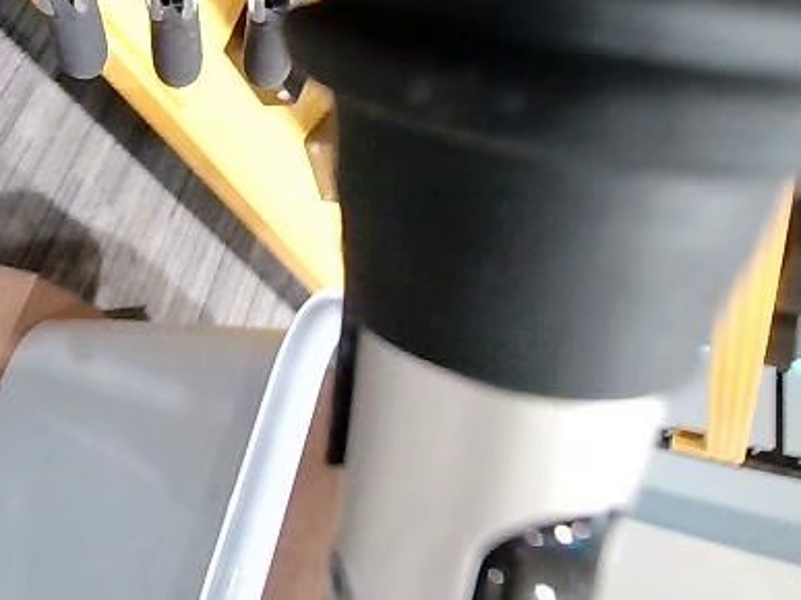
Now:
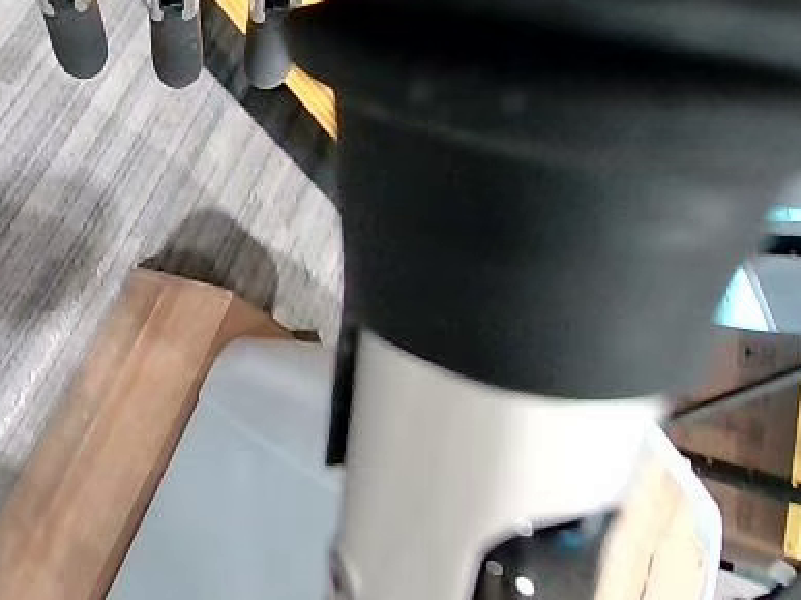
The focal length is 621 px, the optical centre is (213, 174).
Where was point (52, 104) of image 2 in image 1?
out of view
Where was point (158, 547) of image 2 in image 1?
out of view
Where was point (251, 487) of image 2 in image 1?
[45, 471]
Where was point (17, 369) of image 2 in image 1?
out of view
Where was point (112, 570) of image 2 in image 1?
out of view
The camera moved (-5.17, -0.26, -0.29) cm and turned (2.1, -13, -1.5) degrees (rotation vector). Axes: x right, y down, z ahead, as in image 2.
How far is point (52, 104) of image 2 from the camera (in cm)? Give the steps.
In image 1: out of view, so can't triangulate
Depth by eye ≈ 65.5 cm
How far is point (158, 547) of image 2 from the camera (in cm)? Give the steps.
In image 1: out of view, so can't triangulate
Depth by eye ≈ 49.3 cm
